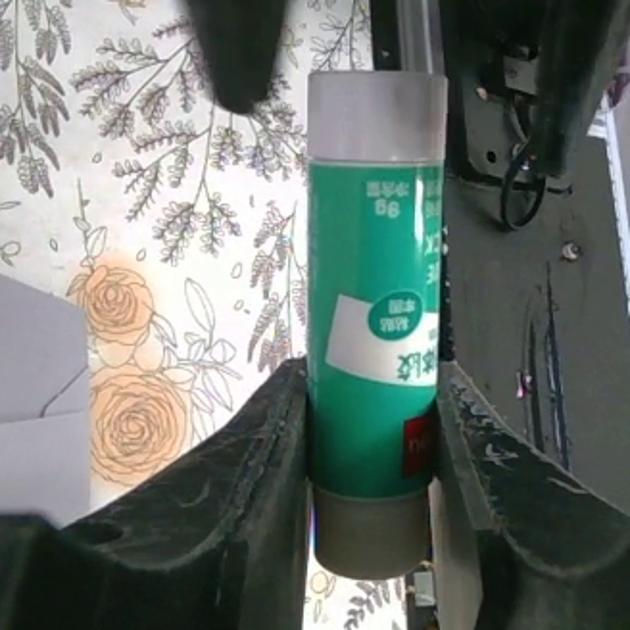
How long is the green glue stick at pixel x=377, y=112 in actual size? Answer in millimetres. Roughly is fine. Tell me briefly.
Estimated 72 millimeters.
Tell me the width of the green glue stick at pixel x=377, y=112 in the real world. Answer in millimetres. Roughly is fine. Tell me briefly.
18 millimeters or so.
